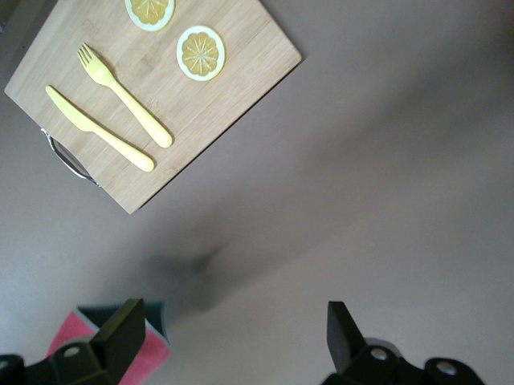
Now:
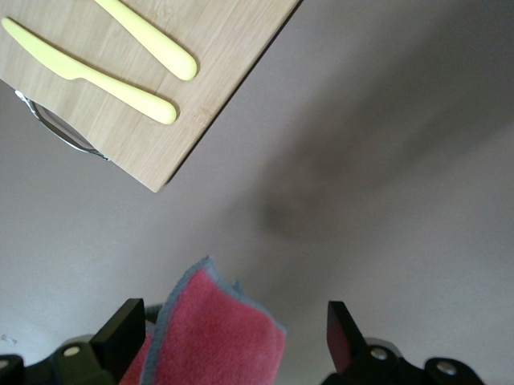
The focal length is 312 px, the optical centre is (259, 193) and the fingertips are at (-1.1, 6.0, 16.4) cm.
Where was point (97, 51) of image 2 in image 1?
[107, 118]
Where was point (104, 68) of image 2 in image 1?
[109, 128]
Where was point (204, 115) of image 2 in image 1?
[172, 170]
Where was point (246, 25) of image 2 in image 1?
[207, 123]
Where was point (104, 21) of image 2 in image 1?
[116, 101]
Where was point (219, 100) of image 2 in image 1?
[184, 163]
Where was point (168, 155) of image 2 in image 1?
[143, 190]
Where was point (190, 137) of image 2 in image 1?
[161, 182]
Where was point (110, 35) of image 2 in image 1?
[118, 110]
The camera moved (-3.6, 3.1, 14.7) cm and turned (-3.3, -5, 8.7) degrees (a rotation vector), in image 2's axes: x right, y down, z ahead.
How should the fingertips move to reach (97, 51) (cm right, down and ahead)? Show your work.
In image 1: (107, 118)
Lens distortion: small
With the camera's turn undone = (107, 118) rotated by (3.3, 5, -8.7) degrees = (127, 123)
Parallax in y = 123 - 51 = 72 px
Pixels from centre = 123 - 193 = -70 px
Depth = (focal length * move down - pixels from centre * move ahead) / parallax = (312 * 3.1 - (-70) * 14.7) / 72 = (967.2 - (-1029)) / 72 = 1996.2 / 72 = 27.7 cm
Right of the camera ≈ -14.5 cm
Down from the camera ≈ -12.8 cm
Offset = (right, down, depth) - fingertips = (-14.5, -12.8, 27.7) - (-1.1, 6.0, 16.4) = (-13.4, -18.8, 11.3) cm
If I closed now, would that point be between the fingertips? no
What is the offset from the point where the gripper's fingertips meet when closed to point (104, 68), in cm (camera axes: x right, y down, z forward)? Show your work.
In image 1: (109, 128)
Lens distortion: small
With the camera's turn undone = (109, 128) rotated by (3.3, 5, -8.7) degrees = (131, 133)
Parallax in y = 133 - 68 = 65 px
Pixels from centre = 133 - 193 = -60 px
Depth = (focal length * move down - pixels from centre * move ahead) / parallax = (312 * 3.1 - (-60) * 14.7) / 65 = (967.2 - (-882)) / 65 = 1849.2 / 65 = 28.4 cm
Right of the camera ≈ -14.2 cm
Down from the camera ≈ -11.6 cm
Offset = (right, down, depth) - fingertips = (-14.2, -11.6, 28.4) - (-1.1, 6.0, 16.4) = (-13.1, -17.6, 12.0) cm
If I closed now, would that point be between the fingertips? no
